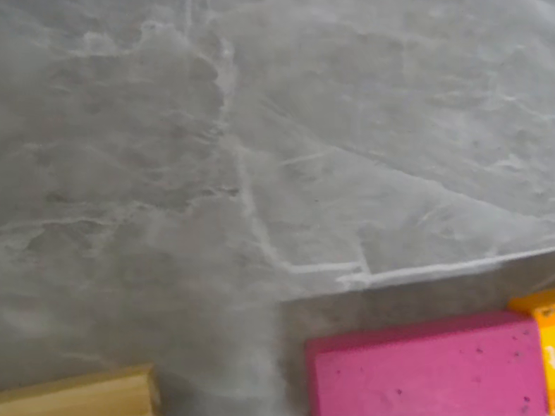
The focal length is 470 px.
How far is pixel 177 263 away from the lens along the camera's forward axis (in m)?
0.125

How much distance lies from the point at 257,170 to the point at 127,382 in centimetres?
5.8

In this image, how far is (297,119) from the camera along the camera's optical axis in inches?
5.14

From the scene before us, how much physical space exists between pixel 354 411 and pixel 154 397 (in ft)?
0.157

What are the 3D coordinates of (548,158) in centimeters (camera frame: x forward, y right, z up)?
(13.8, 8.2, 1.4)

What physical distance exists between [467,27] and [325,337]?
0.094 metres

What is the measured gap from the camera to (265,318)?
0.126 meters

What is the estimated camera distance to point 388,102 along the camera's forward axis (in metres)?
0.134

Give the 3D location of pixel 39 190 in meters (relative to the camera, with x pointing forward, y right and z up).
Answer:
(0.122, -0.058, 0.004)

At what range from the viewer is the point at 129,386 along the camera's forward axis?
10.8cm

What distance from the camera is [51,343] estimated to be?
121mm

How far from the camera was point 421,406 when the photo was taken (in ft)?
0.375

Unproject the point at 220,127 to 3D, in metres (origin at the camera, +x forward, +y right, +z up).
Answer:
(0.128, -0.015, 0.020)

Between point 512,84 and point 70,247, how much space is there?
13.0cm

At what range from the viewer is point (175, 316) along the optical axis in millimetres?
124

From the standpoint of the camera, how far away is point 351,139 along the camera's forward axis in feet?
0.432

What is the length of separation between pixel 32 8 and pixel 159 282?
72mm

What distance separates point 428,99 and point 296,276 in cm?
6.1
